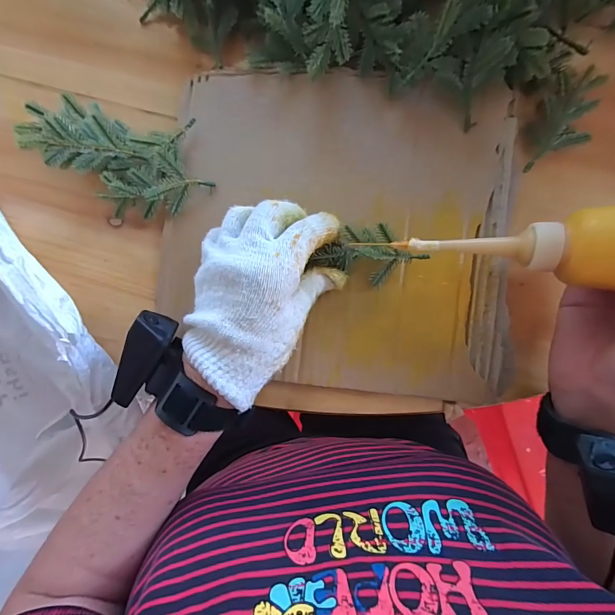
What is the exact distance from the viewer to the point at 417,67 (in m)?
0.276

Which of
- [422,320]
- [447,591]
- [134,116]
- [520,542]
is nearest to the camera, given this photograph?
[447,591]

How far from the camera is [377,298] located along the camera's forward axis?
284 mm

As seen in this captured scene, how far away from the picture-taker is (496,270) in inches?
11.29

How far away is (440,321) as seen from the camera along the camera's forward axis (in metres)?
0.283

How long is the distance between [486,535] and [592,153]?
304mm

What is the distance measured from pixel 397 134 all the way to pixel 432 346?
0.170 meters

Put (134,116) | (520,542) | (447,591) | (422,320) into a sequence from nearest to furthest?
(447,591), (520,542), (422,320), (134,116)

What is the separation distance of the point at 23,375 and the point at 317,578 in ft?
1.744

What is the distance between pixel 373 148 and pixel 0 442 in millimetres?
575

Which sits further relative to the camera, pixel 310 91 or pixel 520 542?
pixel 310 91

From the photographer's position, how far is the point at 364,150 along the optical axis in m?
0.295

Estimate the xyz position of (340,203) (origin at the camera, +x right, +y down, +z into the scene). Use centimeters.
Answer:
(2.6, -8.4, 29.8)

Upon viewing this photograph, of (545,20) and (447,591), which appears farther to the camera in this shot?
(545,20)

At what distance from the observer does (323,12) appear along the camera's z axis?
0.851 feet

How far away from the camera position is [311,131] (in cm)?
29.6

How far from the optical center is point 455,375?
280 mm

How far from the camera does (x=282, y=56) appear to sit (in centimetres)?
29.9

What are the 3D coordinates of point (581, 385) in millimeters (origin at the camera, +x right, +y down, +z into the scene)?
(178, 52, 238)

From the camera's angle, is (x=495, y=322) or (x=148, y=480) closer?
(x=148, y=480)

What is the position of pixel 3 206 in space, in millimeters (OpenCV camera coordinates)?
(-273, -90, 315)

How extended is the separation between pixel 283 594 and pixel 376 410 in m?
0.142

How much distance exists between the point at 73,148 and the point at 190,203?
3.79 inches
